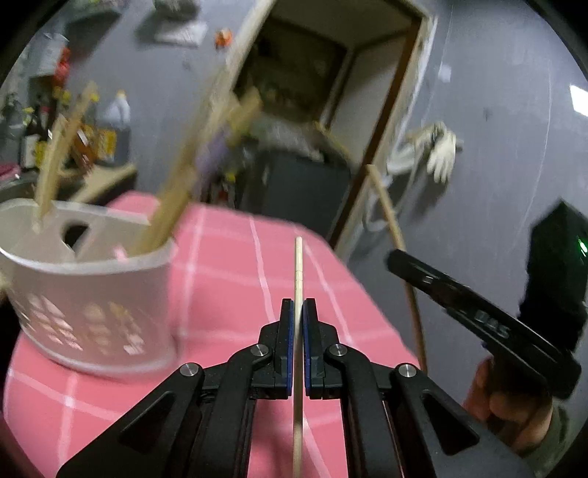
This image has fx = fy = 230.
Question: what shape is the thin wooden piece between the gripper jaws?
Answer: It's a long, thin, straight rod.

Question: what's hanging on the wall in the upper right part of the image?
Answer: It's a pair of white gloves.

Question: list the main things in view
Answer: white container, wooden sticks, pink cloth, black grippers, hand, gloves, bottles

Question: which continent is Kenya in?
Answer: Africa

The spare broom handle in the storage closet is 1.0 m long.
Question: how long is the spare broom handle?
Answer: 1.0 m

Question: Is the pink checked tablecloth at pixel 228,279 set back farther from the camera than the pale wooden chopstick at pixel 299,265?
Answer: yep

